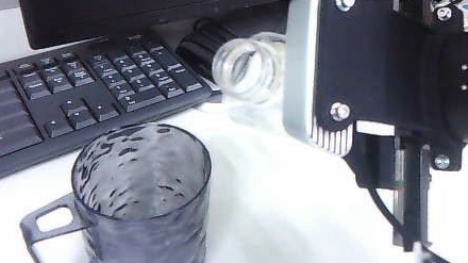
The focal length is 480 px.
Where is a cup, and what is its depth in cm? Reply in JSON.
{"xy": [136, 200], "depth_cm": 34.5}
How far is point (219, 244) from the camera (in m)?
0.351
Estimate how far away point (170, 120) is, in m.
0.450
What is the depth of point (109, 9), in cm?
40.4
